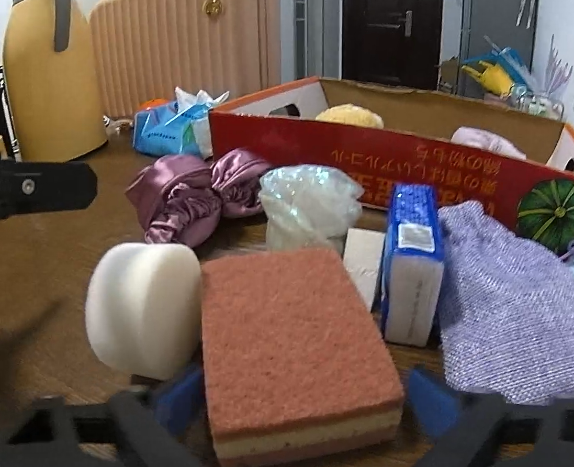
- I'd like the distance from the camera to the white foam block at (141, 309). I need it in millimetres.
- About 140 millimetres.
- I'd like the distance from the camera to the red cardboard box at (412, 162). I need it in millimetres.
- About 260 millimetres.
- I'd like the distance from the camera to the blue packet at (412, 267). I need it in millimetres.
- About 156 millimetres.
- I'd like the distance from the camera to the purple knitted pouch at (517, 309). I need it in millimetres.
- About 147 millimetres.
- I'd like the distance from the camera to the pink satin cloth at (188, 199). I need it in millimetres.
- About 257 millimetres.
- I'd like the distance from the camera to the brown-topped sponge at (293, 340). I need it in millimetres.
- About 131 millimetres.
